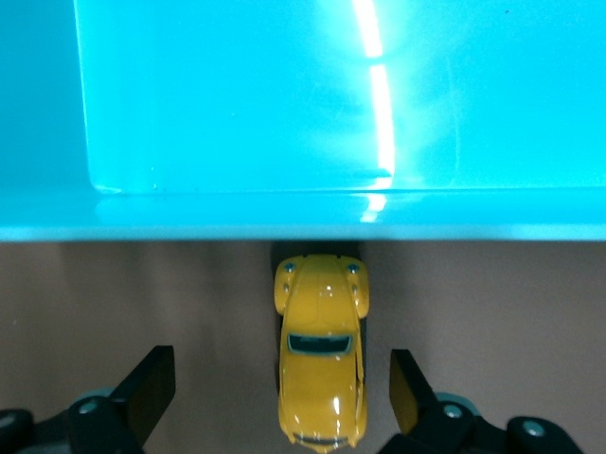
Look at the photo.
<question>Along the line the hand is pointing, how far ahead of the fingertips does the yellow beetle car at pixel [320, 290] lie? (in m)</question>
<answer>about 0.018 metres</answer>
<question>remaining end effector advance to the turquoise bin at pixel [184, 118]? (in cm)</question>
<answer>about 4.1 centimetres</answer>
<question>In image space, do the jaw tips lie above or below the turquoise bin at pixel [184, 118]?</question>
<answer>below</answer>
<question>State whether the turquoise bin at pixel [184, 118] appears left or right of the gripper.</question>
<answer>left</answer>
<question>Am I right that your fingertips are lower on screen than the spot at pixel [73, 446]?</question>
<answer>no</answer>
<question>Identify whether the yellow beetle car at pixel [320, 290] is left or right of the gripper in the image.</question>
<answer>right</answer>
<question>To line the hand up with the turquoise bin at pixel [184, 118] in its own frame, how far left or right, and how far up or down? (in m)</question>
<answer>0.055 metres left, 0.119 metres up</answer>
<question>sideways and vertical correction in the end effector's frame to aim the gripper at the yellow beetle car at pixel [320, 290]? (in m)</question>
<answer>0.017 metres right, 0.032 metres up</answer>
